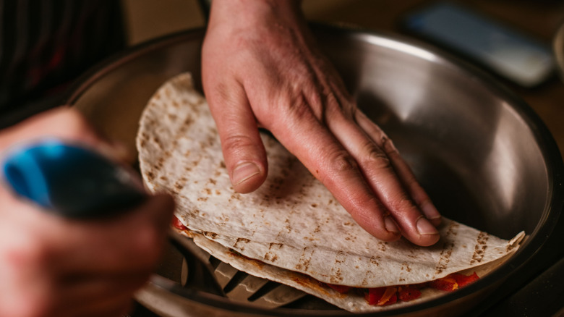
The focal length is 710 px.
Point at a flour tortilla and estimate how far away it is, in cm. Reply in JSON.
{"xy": [284, 210], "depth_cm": 42.4}
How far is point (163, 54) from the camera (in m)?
0.496
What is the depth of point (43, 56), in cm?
53.5
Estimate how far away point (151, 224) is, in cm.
26.2
